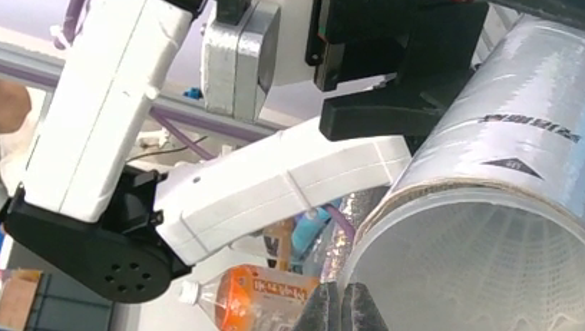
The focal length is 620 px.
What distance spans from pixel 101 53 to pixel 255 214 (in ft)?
0.52

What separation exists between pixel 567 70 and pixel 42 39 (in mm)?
643

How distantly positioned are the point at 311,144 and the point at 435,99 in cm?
14.8

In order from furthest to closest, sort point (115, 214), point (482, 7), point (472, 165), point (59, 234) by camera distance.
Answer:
1. point (115, 214)
2. point (59, 234)
3. point (482, 7)
4. point (472, 165)

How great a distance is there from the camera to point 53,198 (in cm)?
43.4

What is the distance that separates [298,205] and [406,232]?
1.037ft

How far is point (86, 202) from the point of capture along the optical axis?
0.44 m

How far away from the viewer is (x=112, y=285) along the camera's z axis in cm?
47.6

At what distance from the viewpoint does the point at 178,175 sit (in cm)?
49.1

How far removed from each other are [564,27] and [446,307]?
0.15m

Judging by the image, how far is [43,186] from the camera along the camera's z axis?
0.43 metres

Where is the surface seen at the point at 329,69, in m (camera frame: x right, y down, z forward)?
(0.018, -0.046, 0.303)

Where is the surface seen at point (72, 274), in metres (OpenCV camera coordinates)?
(-0.160, 0.080, 0.464)

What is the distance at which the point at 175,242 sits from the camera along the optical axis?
475 millimetres

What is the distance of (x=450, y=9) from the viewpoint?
31.2 cm

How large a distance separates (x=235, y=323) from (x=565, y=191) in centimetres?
67.3

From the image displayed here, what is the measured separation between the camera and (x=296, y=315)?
78.7cm

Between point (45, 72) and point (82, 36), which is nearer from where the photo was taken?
point (82, 36)

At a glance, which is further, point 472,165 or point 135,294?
point 135,294

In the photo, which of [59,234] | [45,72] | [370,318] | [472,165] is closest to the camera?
[370,318]

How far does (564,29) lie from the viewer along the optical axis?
250 mm

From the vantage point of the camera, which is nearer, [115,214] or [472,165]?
[472,165]

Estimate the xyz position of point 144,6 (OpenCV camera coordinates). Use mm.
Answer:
(-81, -87, 358)
